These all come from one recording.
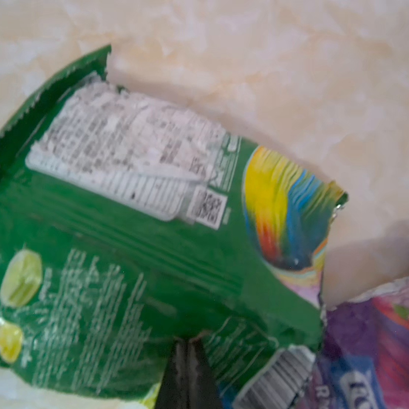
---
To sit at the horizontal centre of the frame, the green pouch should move right.
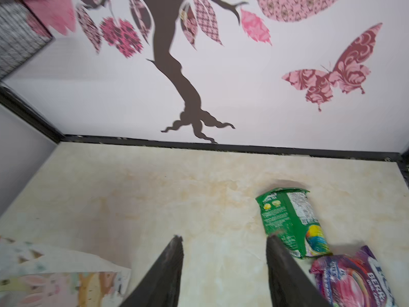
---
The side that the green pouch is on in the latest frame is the right.
